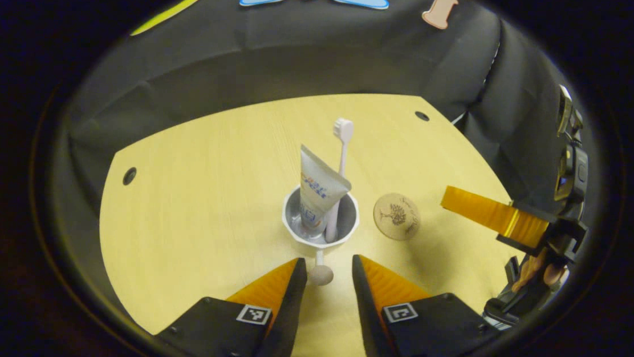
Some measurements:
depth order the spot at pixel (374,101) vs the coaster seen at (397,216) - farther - the spot at pixel (374,101)
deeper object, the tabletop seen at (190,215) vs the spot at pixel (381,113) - the spot at pixel (381,113)
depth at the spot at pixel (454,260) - 25.7 cm
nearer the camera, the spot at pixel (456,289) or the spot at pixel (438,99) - the spot at pixel (456,289)
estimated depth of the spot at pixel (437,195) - 34.8 cm
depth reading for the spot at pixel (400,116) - 51.5 cm
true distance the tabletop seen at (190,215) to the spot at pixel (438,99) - 97.3 cm
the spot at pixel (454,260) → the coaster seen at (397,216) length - 18.1 cm
